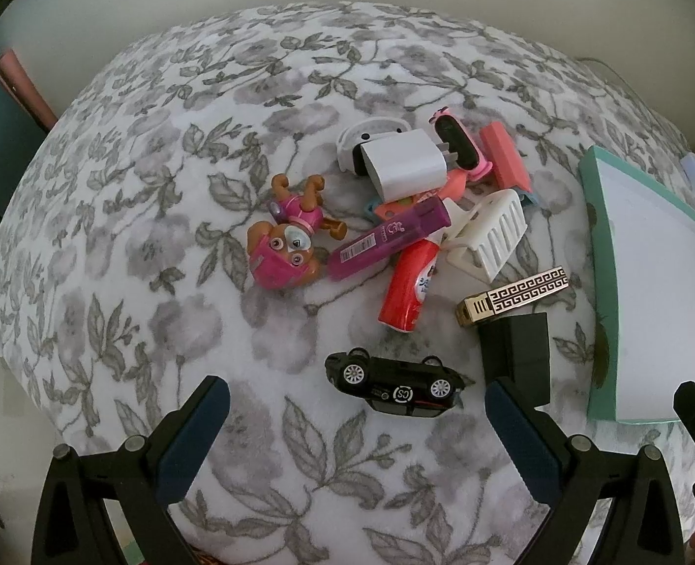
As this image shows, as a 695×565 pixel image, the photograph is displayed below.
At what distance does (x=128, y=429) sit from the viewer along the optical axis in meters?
0.166

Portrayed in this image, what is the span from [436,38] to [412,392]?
404 mm

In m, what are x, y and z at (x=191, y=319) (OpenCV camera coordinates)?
(-0.108, 0.025, 0.189)

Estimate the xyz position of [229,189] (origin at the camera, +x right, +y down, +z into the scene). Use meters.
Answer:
(-0.094, -0.075, 0.221)

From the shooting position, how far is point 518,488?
0.455 feet

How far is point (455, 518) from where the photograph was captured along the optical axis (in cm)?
13.7

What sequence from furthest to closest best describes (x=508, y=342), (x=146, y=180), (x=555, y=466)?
(x=146, y=180), (x=508, y=342), (x=555, y=466)

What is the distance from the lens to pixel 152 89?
0.300 metres

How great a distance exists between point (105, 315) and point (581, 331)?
0.375 m

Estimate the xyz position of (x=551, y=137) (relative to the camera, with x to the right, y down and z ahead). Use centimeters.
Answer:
(19.8, -14.5, 22.2)

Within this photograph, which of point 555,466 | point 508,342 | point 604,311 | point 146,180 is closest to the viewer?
point 555,466

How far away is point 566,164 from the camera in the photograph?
0.696ft

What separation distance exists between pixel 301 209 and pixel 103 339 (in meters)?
0.199

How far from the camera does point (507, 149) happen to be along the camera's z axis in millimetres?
180

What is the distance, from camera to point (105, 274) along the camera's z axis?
0.680 ft

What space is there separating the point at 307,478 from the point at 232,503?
2.30 inches

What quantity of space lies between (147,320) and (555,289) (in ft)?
0.938

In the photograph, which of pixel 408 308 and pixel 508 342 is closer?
pixel 508 342

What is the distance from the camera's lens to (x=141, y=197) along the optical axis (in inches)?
9.02

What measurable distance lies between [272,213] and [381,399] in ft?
0.411

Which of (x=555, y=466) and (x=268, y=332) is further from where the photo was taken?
(x=268, y=332)

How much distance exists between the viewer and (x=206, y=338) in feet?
0.606

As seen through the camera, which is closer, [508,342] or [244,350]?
[508,342]
